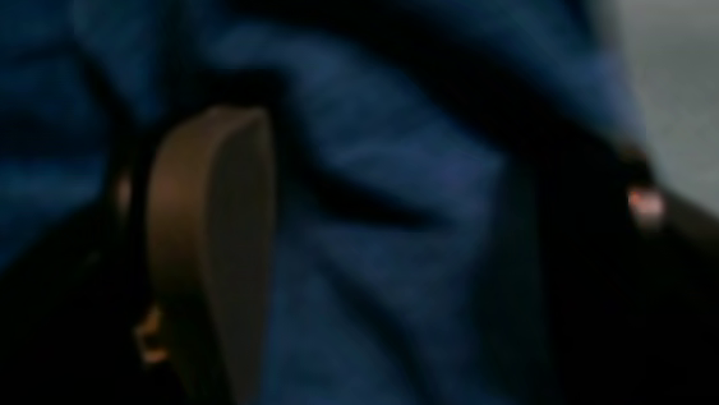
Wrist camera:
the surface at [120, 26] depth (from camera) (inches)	4.6
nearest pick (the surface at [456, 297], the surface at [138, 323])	surface at [138, 323]
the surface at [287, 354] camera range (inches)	4.4
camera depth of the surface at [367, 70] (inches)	4.6
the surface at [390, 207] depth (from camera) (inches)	4.4
